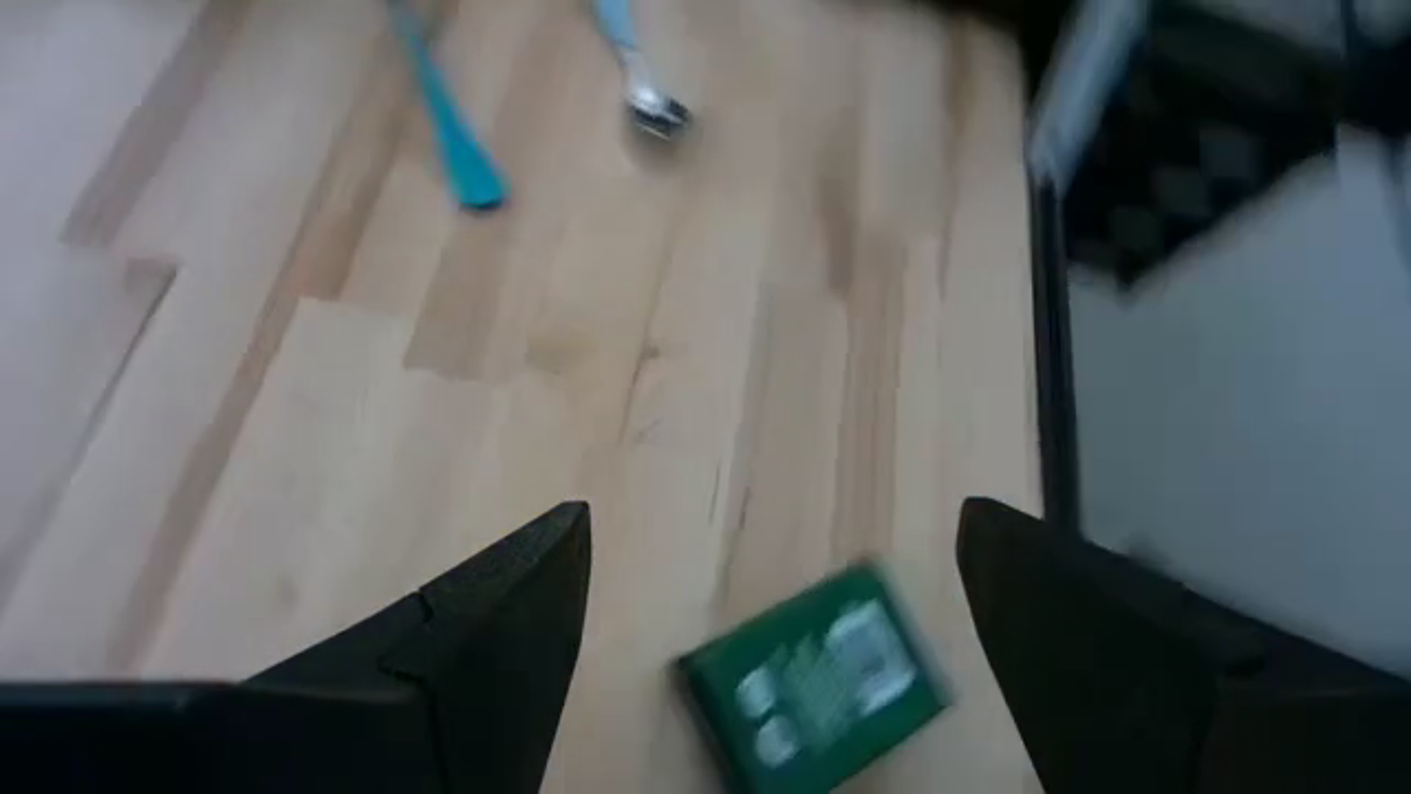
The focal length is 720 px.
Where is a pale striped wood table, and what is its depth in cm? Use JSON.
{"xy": [660, 378], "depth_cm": 29.4}
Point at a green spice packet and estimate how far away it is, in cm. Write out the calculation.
Pixel: (814, 678)
Opposite edges: (718, 743), (913, 640)
Size in the image = sqrt((913 - 718)**2 + (743 - 640)**2) = 221 px
Real size ~ 7.4 cm
Distance from the camera = focal length * real size / size in the image = 720 * 7.4 / 221 = 24.1 cm
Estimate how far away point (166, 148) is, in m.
0.28
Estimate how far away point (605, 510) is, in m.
0.27
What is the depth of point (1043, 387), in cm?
33.4
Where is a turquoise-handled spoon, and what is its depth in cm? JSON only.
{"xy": [448, 133], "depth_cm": 31.2}
